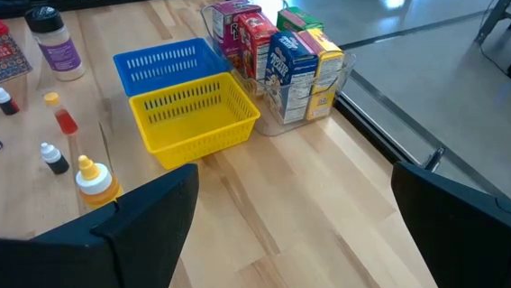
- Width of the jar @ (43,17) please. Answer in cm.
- 4.7 centimetres
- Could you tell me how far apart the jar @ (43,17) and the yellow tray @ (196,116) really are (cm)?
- 26.3 centimetres
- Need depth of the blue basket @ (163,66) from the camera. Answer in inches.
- 20.3 inches
